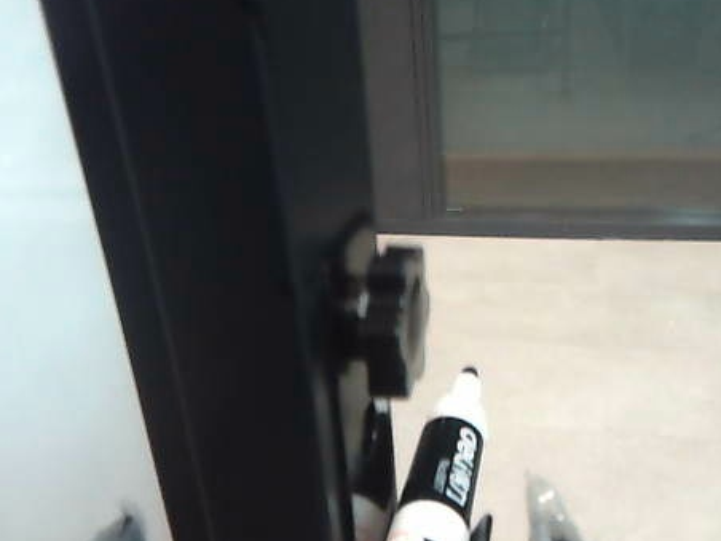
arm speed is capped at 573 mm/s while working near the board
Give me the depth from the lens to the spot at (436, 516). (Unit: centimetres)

14.0 cm

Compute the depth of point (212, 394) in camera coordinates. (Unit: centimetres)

10.6 cm

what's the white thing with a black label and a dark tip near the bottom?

a marker pen

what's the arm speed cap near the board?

573 mm/s

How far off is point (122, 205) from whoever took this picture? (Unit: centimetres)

9.9 cm

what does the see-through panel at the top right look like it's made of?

it looks like glass set in a dark frame.

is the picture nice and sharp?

no, it's rather soft and blurry, especially around the dark frame and knob.

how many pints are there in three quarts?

there are 6 pints in three quarts.

